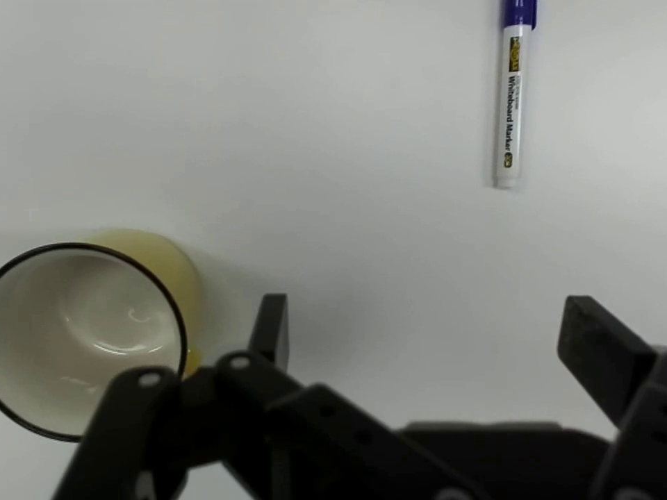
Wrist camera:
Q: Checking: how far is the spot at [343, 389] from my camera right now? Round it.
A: 34 cm from the camera.
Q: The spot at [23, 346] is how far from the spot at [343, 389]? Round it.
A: Looks like 19 cm.
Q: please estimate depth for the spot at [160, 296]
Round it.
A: Its depth is about 31 cm.
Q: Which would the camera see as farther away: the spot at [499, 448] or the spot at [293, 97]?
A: My answer is the spot at [293, 97].
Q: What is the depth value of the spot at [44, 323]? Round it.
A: The camera is 29 cm from the spot at [44, 323].
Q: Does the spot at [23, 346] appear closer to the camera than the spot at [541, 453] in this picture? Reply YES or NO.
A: NO
